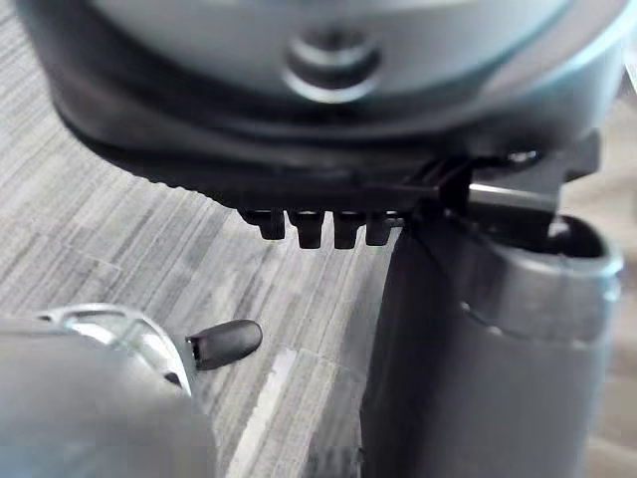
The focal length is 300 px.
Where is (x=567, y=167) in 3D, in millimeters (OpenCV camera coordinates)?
(39, -15, 49)

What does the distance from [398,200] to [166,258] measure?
64.0cm

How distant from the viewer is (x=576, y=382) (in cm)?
4.2

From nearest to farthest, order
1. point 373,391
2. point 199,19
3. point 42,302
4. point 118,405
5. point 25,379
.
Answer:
point 199,19, point 373,391, point 25,379, point 118,405, point 42,302

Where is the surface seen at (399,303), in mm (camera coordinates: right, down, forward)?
(14, 10, 61)

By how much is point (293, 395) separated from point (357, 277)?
286 mm

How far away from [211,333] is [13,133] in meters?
0.592

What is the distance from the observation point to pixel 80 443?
113mm

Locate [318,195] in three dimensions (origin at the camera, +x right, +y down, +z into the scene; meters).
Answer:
(-0.003, -0.014, 0.068)

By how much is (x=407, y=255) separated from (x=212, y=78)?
4.8cm

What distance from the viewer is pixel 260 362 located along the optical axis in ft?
1.967

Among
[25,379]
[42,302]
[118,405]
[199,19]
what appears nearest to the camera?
[199,19]

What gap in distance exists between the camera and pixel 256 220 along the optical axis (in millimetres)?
112

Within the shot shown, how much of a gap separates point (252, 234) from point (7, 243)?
448 mm

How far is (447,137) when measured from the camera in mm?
48

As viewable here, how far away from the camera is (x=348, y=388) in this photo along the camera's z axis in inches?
24.76

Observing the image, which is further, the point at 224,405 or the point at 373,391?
the point at 224,405

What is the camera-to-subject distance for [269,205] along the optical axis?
0.266 feet

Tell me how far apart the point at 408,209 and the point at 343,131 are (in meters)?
0.030

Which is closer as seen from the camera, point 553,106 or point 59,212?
point 553,106

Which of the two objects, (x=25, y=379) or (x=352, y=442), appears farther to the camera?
(x=352, y=442)

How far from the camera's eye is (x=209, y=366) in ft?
1.773

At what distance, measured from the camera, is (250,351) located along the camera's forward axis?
568 millimetres
